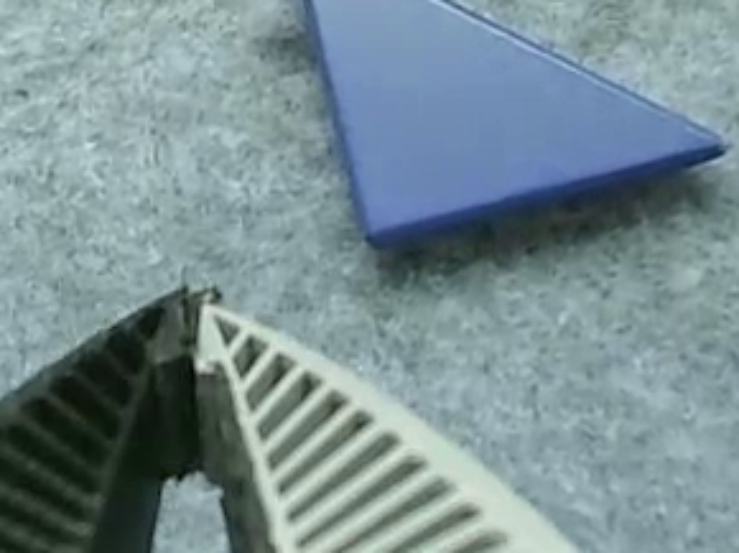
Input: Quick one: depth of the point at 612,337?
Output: approx. 15.2 cm
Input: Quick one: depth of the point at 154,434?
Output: approx. 11.6 cm
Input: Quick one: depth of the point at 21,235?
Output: approx. 16.4 cm
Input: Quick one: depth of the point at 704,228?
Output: approx. 15.4 cm
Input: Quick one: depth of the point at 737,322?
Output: approx. 15.1 cm
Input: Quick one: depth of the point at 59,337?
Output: approx. 16.1 cm
